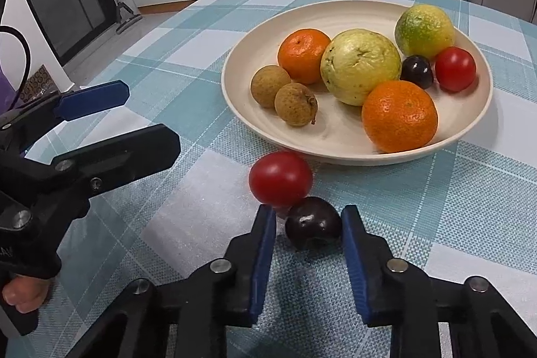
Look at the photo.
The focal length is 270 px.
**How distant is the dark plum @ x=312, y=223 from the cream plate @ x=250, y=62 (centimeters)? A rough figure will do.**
15 cm

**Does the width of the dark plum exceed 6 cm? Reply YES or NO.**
NO

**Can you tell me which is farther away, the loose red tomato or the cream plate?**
the cream plate

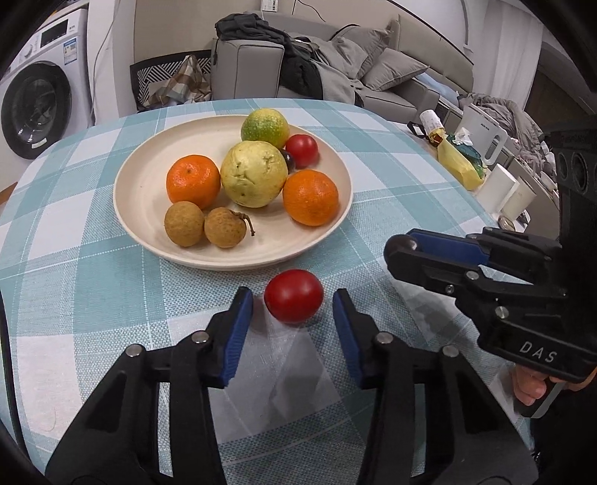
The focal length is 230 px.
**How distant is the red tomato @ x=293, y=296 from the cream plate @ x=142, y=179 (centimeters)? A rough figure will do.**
17 cm

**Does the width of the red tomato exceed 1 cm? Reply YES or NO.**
YES

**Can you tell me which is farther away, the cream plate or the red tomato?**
the cream plate

